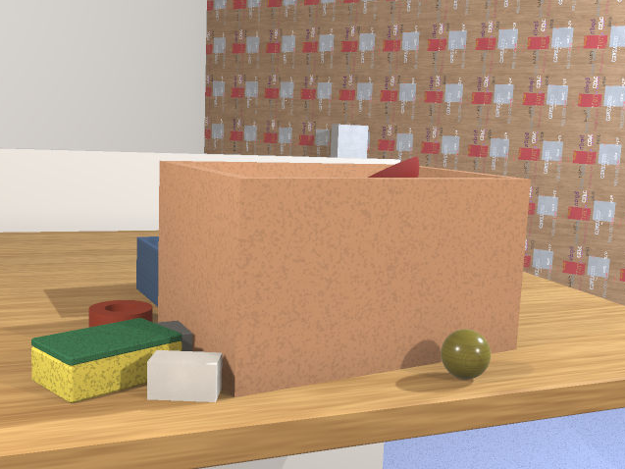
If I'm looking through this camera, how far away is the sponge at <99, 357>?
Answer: 21.4 in
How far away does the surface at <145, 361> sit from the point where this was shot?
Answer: 22.6 in
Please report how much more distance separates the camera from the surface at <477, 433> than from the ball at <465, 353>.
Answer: 70.8 in
